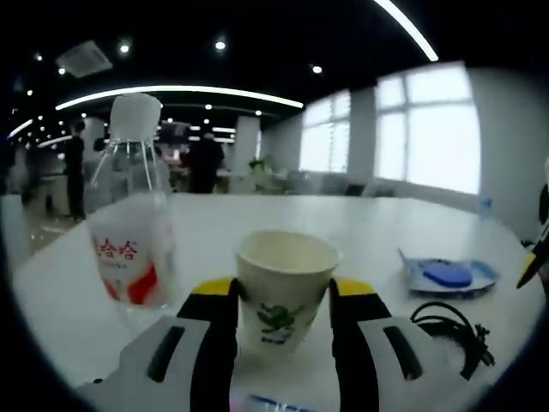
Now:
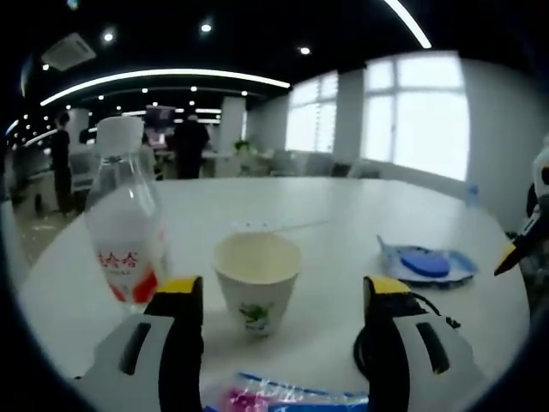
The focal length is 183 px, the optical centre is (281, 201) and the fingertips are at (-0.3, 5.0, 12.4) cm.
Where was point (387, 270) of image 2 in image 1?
[409, 283]
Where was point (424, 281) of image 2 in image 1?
[447, 291]
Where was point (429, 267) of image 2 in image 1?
[451, 278]
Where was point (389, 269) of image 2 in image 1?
[411, 282]
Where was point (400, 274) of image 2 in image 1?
[422, 286]
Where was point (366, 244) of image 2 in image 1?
[384, 260]
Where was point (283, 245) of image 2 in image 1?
[313, 242]
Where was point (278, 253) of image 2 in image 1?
[308, 250]
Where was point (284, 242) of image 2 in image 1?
[313, 239]
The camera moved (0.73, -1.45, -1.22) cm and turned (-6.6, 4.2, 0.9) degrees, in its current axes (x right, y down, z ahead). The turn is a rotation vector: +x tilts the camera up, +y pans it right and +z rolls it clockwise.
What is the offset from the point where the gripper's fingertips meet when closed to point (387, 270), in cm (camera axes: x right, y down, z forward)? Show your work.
In image 1: (409, 283)
Lens distortion: too large to triangulate
Depth ≈ 22.2 cm
Right of the camera ≈ 15.6 cm
Down from the camera ≈ 10.2 cm
Offset = (right, down, depth) - fingertips = (15.6, 10.2, 22.2) - (-0.3, 5.0, 12.4) = (15.9, 5.2, 9.8) cm
Between the fingers? no
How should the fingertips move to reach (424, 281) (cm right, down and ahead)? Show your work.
In image 1: (447, 291)
Lens distortion: too large to triangulate
Depth ≈ 17.9 cm
Right of the camera ≈ 20.1 cm
Down from the camera ≈ 11.2 cm
Offset = (right, down, depth) - fingertips = (20.1, 11.2, 17.9) - (-0.3, 5.0, 12.4) = (20.4, 6.2, 5.5) cm
Between the fingers? no
